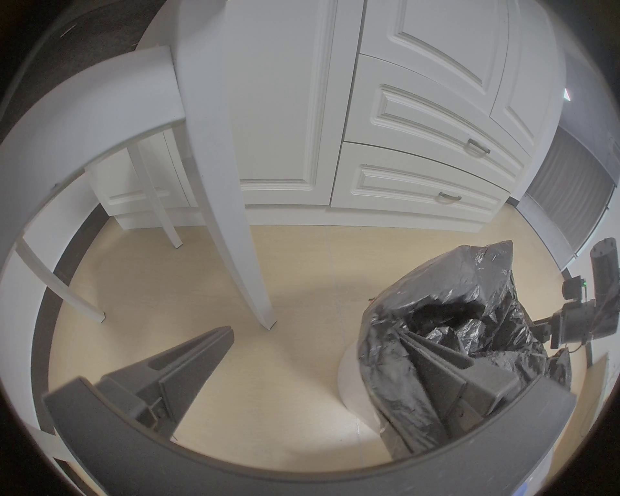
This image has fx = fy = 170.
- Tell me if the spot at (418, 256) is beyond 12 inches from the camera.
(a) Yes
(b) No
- a
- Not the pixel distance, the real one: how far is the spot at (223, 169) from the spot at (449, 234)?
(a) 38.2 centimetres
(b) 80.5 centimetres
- b
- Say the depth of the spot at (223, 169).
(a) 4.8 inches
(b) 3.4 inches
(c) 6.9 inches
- b
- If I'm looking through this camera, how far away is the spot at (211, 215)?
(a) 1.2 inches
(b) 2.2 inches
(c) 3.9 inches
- c
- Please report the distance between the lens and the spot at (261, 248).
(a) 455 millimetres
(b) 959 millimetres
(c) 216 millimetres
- a
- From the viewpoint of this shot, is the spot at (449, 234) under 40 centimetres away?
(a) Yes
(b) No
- b
